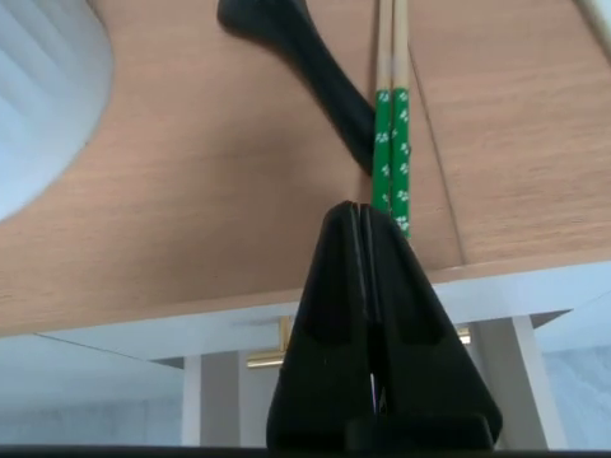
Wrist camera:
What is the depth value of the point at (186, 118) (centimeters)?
It's about 21.4 cm away.
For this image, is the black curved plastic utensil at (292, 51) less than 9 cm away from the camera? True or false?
False.
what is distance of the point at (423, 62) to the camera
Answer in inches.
Looks like 8.1 in.
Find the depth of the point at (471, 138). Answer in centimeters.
The camera is 18.5 cm from the point at (471, 138).
